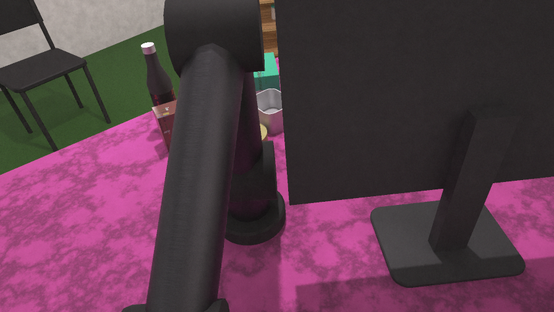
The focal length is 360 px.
Operator: Which one is farther, camera-wise: the monitor at [419, 120] or the surface at [394, 277]?
Robot: the surface at [394, 277]
Operator: which is deeper the surface at [266, 47] or the surface at [135, 311]
Robot: the surface at [266, 47]
Operator: How far from the surface at [305, 11] is the surface at [138, 101]?
Robot: 2614 mm
Operator: What's the distance to the surface at [305, 11] from the camera position?
Robot: 376 mm
Operator: What is the direct line distance between the surface at [266, 47] and the monitor at [419, 120]?
Robot: 2511 mm
Operator: distance from the surface at [62, 207] to the surface at [135, 311]?
Robot: 483 mm
Operator: Need to know the nearer one: the surface at [62, 207] or the surface at [38, 56].
Robot: the surface at [62, 207]
Operator: Less than 6000 mm between the lens and the surface at [138, 101]? Return a boolean.
Robot: true
